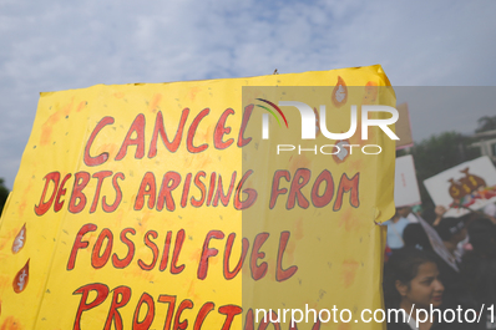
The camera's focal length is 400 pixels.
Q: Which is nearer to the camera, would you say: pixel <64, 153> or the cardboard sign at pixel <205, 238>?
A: the cardboard sign at pixel <205, 238>
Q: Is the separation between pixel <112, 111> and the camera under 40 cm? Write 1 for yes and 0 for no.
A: 0
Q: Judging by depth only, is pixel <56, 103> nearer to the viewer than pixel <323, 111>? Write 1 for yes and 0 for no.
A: 0
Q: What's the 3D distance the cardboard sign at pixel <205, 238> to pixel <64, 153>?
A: 35 cm
